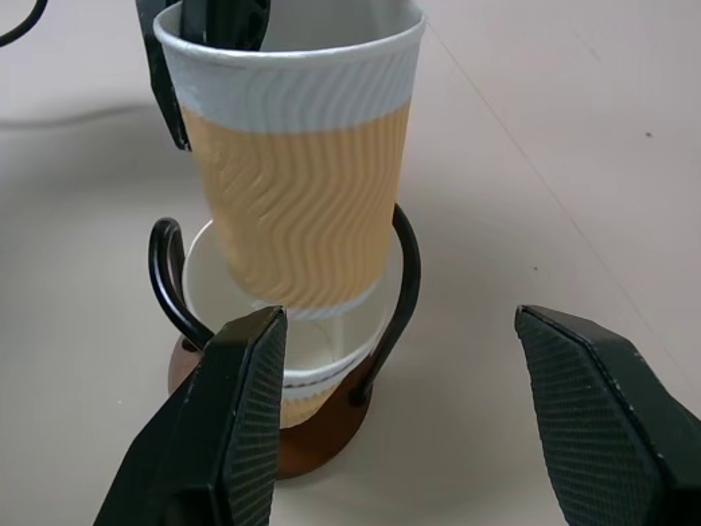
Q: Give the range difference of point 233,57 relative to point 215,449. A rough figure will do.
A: Around 0.05 m, I think.
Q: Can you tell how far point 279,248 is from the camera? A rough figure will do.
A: It's roughly 0.16 m from the lens.
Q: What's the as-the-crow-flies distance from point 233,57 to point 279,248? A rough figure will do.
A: Best guess: 0.06 m.
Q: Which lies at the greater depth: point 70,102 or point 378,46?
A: That's point 70,102.
